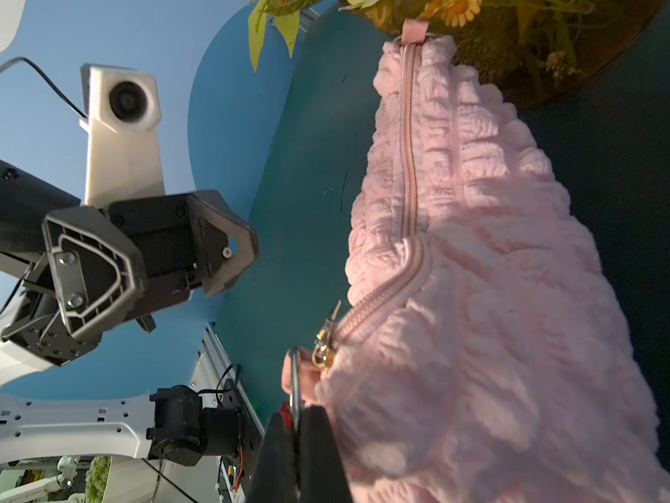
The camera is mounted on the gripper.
Input: Is point (250, 345) more than 80 cm from where the picture was taken? Yes or no?
Output: no
Input: Guess how far point (369, 216) is from the lens. In centimetres, please. Tell me briefly.
Output: Close to 18.7 cm.
Input: Checking: how far is point (458, 495) from my camera right now? In centimetres, please. Answer in a sentence.
Output: Its depth is about 11.2 cm.
Input: Distance from camera: which is greater, point (279, 188) or point (264, 337)? Answer in a sentence.
Output: I'd go with point (279, 188).
